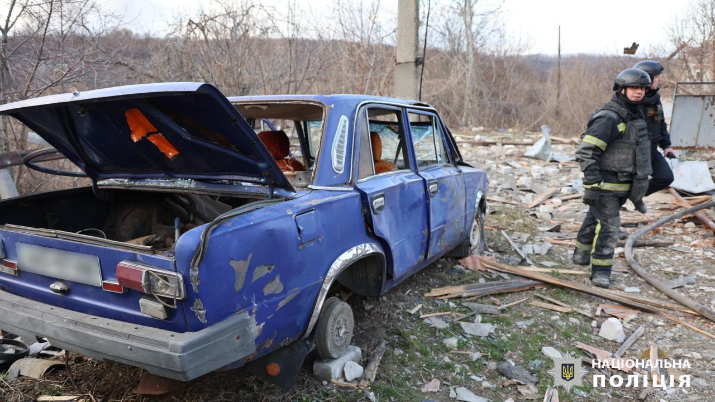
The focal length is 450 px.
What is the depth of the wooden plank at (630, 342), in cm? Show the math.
Edge pixels: (645, 325), (615, 357)
Physical span ≈ 35.0 cm
Apparent span = sqrt((645 - 615)^2 + (357 - 325)^2) = 44 px
Distance from the camera = focal length * physical span / apparent span = 450 * 35.0 / 44 = 358.0 cm
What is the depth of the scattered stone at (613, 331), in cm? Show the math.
Edge pixels: (598, 333), (625, 333)
Physical span ≈ 21.8 cm
Apparent span = 625 - 598 = 27 px
Distance from the camera = focal length * physical span / apparent span = 450 * 21.8 / 27 = 363.3 cm
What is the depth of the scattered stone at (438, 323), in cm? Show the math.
Edge pixels: (425, 318), (448, 327)
Physical span ≈ 20.6 cm
Apparent span = sqrt((448 - 425)^2 + (327 - 318)^2) = 25 px
Distance from the camera = focal length * physical span / apparent span = 450 * 20.6 / 25 = 370.8 cm
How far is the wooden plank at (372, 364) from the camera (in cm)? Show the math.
Edge pixels: (383, 339), (364, 388)
Physical span ≈ 35.1 cm
Apparent span = sqrt((383 - 364)^2 + (388 - 339)^2) = 53 px
Distance from the camera = focal length * physical span / apparent span = 450 * 35.1 / 53 = 298.0 cm
